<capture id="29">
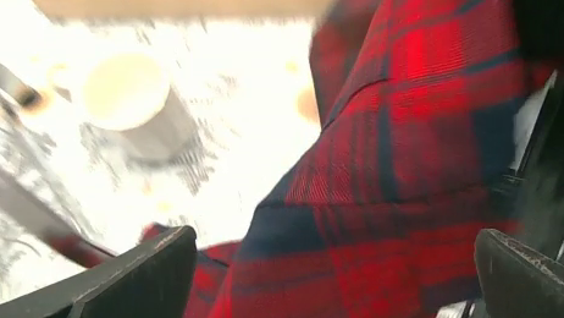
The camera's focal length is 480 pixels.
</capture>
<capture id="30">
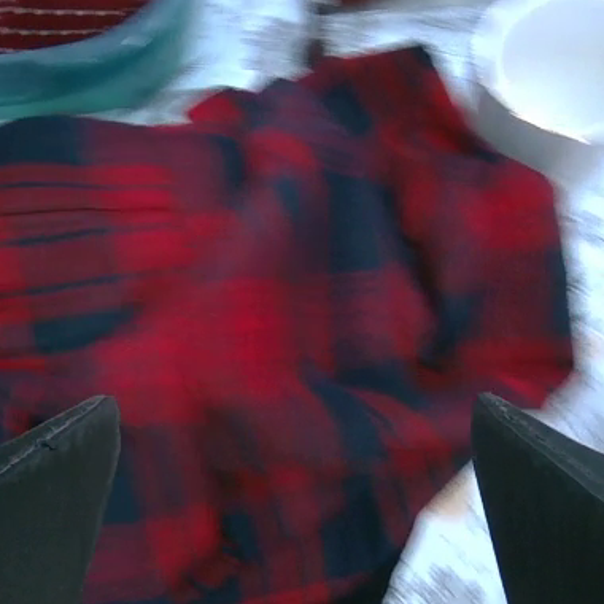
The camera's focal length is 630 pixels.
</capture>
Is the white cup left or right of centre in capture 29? Left.
